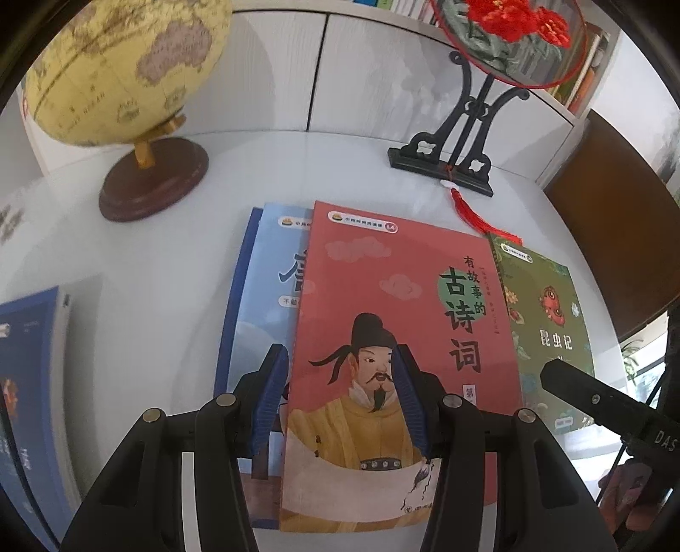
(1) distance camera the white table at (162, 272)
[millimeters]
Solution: Seen from the camera, the white table at (162, 272) lies at a depth of 169 mm.
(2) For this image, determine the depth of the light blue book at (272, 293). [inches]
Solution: The camera is separated from the light blue book at (272, 293) by 6.2 in.
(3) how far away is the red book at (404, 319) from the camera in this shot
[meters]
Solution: Looking through the camera, the red book at (404, 319) is about 0.163 m away.
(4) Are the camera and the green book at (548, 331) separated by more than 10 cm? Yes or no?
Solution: yes
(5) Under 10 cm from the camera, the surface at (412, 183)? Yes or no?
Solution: no
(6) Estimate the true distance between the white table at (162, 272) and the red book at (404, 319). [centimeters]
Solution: The segment joining the white table at (162, 272) and the red book at (404, 319) has a length of 18.1 cm.
